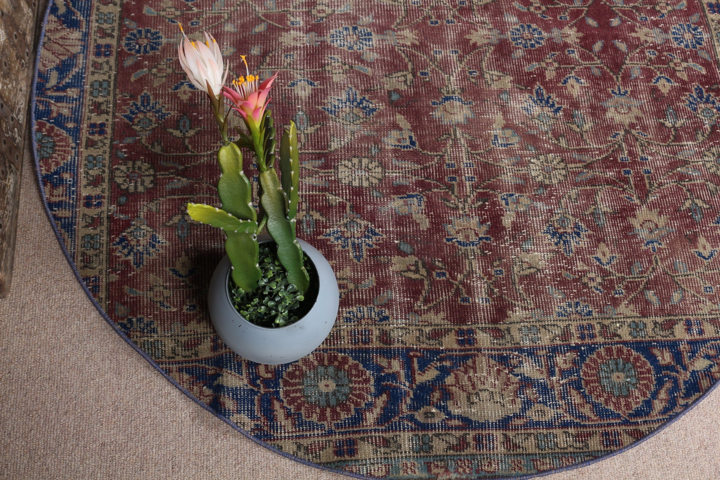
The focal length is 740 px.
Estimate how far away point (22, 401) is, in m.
1.22
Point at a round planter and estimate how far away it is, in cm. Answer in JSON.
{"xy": [279, 336], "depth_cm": 109.6}
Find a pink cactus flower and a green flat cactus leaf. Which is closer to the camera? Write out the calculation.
Pink cactus flower: at (250, 96), depth ≈ 87.4 cm
Green flat cactus leaf: at (283, 229), depth ≈ 100.2 cm
Depths: 87.4 < 100.2
Answer: pink cactus flower
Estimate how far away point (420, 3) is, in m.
1.50
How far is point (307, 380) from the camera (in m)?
1.24
